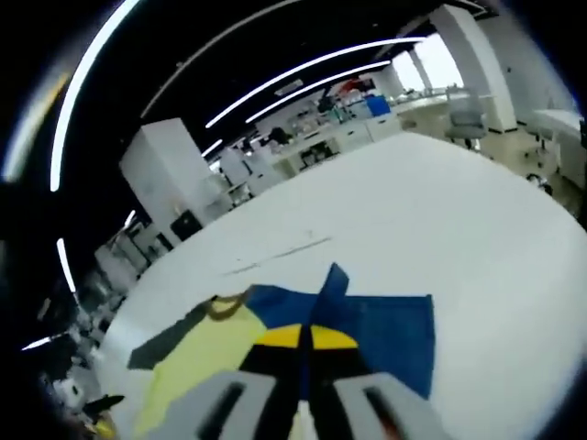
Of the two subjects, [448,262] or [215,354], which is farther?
[215,354]

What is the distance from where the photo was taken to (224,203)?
3.006 metres

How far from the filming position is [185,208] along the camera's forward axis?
247.1cm

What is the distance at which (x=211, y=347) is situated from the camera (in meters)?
0.257

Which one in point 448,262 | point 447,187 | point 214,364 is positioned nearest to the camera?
point 448,262

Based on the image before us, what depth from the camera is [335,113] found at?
449.0 centimetres

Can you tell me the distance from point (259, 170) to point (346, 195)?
1.962 m

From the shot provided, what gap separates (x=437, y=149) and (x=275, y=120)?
238.13 inches

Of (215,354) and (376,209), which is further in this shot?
(376,209)

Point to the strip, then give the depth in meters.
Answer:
[276,257], 0.411 meters

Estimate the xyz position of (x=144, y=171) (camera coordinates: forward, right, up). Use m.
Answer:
(2.190, -2.522, 1.016)

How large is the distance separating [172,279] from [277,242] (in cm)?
57.0

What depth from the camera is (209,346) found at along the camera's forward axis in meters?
0.263

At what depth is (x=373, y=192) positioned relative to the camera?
42.5 cm

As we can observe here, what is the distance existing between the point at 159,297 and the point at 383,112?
100.84 inches

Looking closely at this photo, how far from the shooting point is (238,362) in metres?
0.212

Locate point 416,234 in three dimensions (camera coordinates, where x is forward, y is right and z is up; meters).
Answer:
(0.261, 0.176, 0.002)

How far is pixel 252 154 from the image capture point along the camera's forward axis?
2.126 m

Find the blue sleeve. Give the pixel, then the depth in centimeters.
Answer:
(385, 330), 16.7 centimeters
